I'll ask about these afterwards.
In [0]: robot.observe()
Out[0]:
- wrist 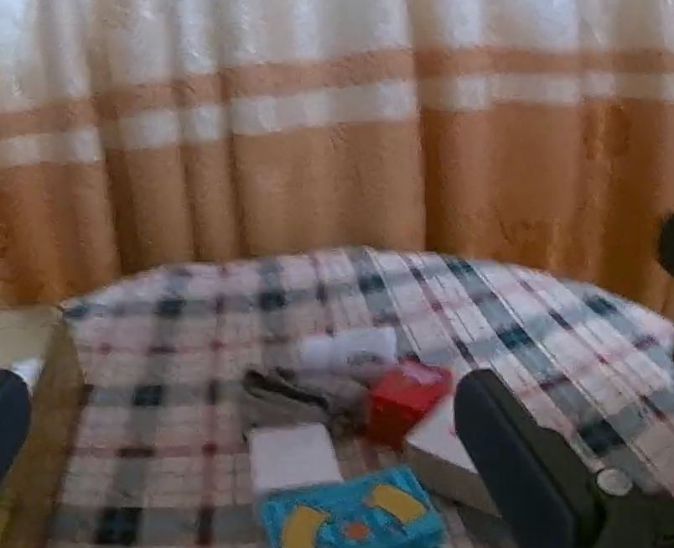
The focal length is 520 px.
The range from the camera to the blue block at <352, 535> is 0.17 meters.
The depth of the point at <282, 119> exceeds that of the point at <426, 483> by 0.24 meters.
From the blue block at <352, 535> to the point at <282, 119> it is 0.39 meters.
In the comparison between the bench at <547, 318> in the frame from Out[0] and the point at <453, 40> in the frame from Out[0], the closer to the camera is the bench at <547, 318> in the frame from Out[0].
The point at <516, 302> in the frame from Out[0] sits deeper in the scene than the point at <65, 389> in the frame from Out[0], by 0.12 meters.
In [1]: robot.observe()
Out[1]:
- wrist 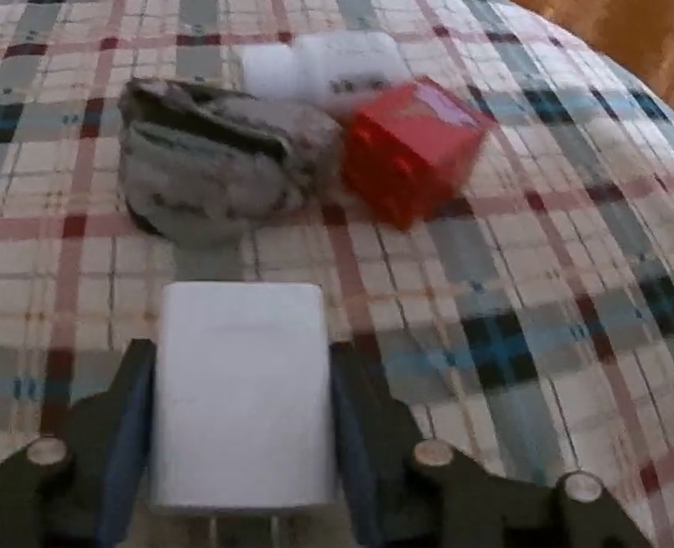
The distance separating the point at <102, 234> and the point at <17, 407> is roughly 0.06 meters.
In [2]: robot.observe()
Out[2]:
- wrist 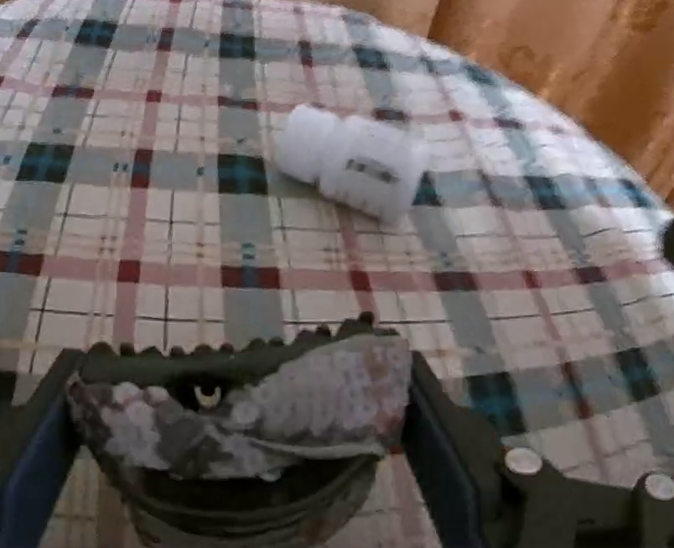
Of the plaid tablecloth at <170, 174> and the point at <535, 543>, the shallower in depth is the point at <535, 543>.
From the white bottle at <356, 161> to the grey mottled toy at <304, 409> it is 0.12 meters.
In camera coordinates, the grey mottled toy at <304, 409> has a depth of 0.09 meters.
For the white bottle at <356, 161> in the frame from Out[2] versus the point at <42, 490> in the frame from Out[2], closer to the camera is the point at <42, 490> in the frame from Out[2].
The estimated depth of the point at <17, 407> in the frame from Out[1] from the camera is 0.11 meters.
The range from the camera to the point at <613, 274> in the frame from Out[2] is 0.23 meters.
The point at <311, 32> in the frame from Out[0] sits 0.45 meters from the camera.
